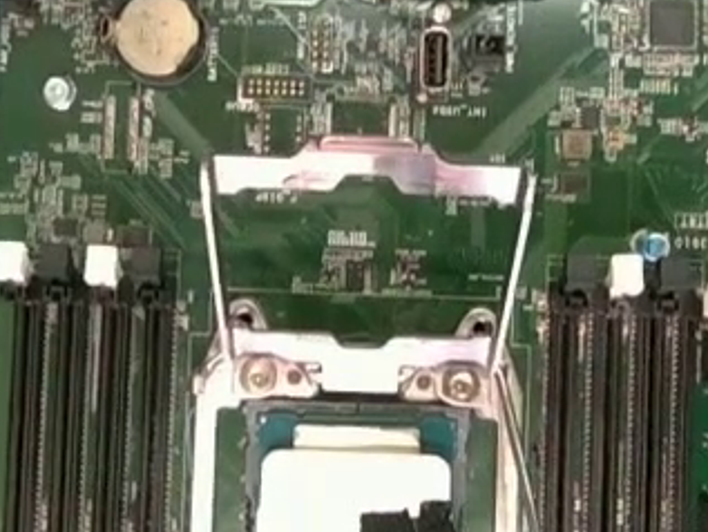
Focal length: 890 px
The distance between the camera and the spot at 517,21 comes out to 20.8 centimetres.
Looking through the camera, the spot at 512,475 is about 20.9 centimetres away.
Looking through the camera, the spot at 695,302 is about 20.1 centimetres away.
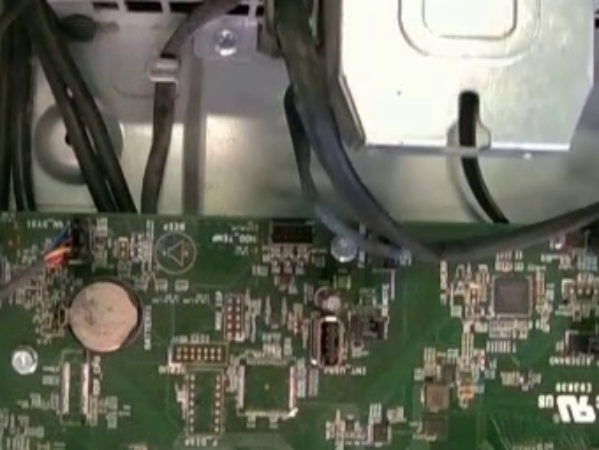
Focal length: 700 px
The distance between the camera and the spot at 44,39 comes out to 20.9 centimetres.
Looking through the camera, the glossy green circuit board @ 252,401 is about 20.7 centimetres away.
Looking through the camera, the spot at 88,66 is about 22.4 centimetres away.
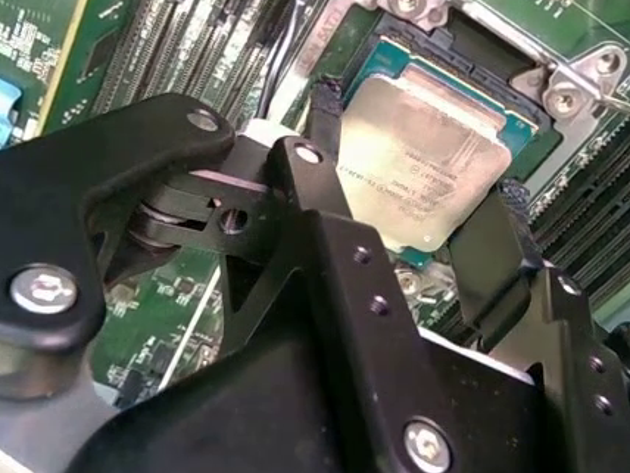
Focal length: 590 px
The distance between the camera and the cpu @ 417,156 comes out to 14.2 centimetres.
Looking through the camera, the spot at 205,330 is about 20.5 centimetres away.
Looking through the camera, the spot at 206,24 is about 13.8 centimetres away.
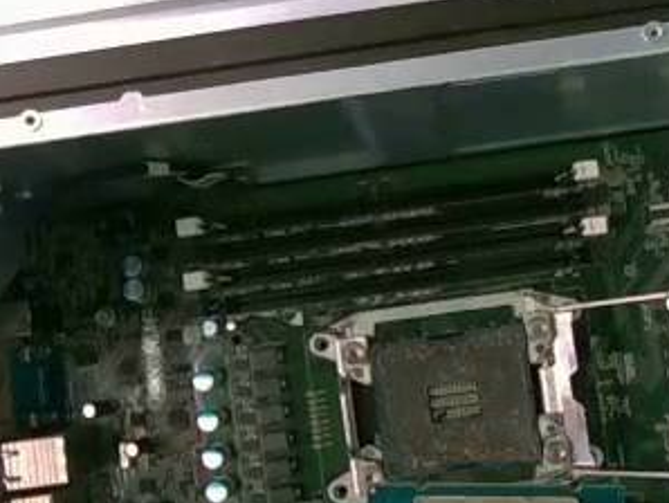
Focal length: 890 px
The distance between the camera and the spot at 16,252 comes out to 31.2 centimetres.
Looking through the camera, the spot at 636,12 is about 18.6 centimetres away.
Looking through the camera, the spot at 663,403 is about 32.2 centimetres away.
